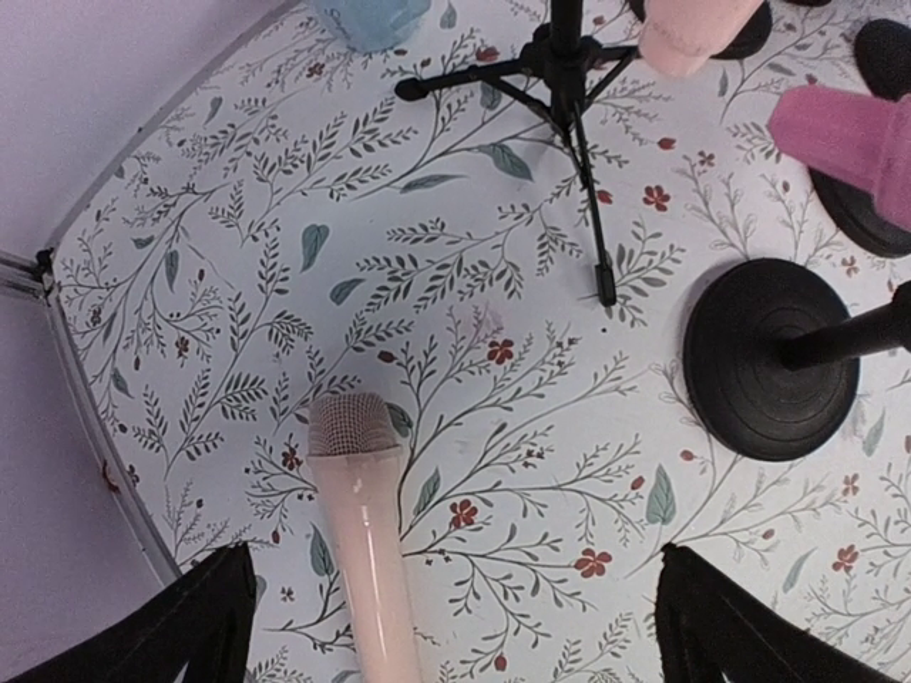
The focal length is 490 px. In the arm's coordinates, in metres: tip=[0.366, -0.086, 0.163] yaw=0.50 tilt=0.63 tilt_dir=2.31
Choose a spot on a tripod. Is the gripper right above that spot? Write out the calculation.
Tripod: at (558, 56)
Going straight down, the gripper lands at: (503, 480)
Error right in the image ≈ 0.037 m
Error up in the image ≈ 0.200 m
Image right, in the arm's axes = (cos(yaw), sin(yaw)) = (cos(0.50), sin(0.50)) = (0.878, 0.479)
Image up, in the arm's axes = (-sin(yaw), cos(yaw)) = (-0.479, 0.878)
Move = error right × image right + error up × image up = 0.037 × (0.878, 0.479) + 0.200 × (-0.479, 0.878) = (-0.063, 0.193) m
New position = tip + move = (0.366, -0.086) + (-0.063, 0.193) = (0.303, 0.107) m
Length of the move = √((-0.063)² + 0.193²) = 0.203 m
Lined up (within 0.02 m)? 0.203 ≥ 0.02, so no
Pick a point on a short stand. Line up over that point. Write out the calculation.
Short stand: at (773, 345)
Going straight down, the gripper lands at: (503, 480)
Error right in the image ≈ 0.150 m
Error up in the image ≈ 0.068 m
Image right, in the arm's axes = (cos(yaw), sin(yaw)) = (cos(0.50), sin(0.50)) = (0.878, 0.479)
Image up, in the arm's axes = (-sin(yaw), cos(yaw)) = (-0.479, 0.878)
Move = error right × image right + error up × image up = 0.150 × (0.878, 0.479) + 0.068 × (-0.479, 0.878) = (0.099, 0.132) m
New position = tip + move = (0.366, -0.086) + (0.099, 0.132) = (0.465, 0.046) m
Length of the move = √(0.099² + 0.132²) = 0.165 m
Already lined up (within 0.02 m)? 0.165 ≥ 0.02, so no
